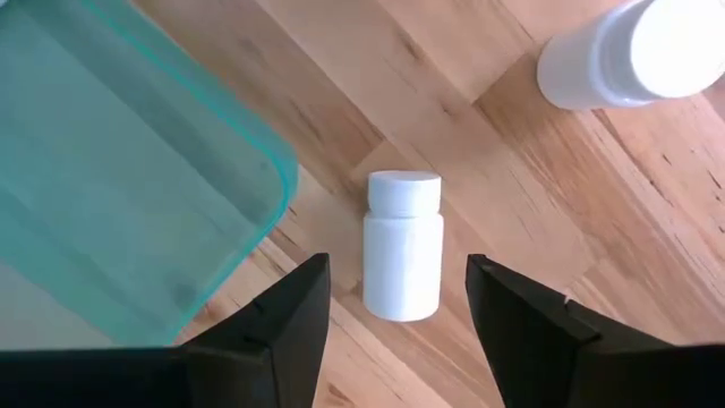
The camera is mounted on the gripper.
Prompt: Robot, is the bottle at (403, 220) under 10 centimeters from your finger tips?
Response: yes

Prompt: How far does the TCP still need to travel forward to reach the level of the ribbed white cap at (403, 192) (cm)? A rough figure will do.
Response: 7 centimeters from the fingertips.

